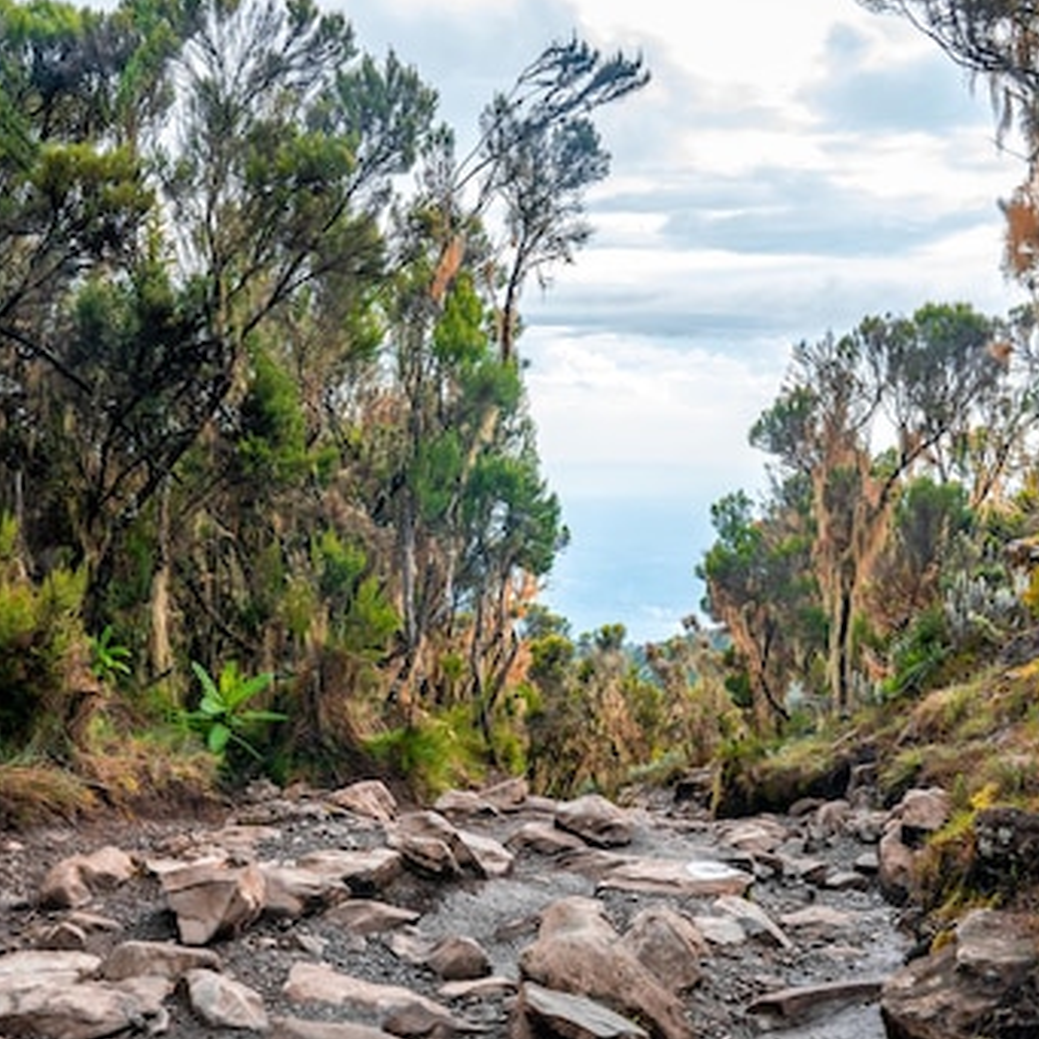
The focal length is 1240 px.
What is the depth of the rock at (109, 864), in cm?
643.8
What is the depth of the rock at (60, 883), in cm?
600.8
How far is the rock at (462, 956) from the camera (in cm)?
546.1
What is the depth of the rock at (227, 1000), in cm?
462.9
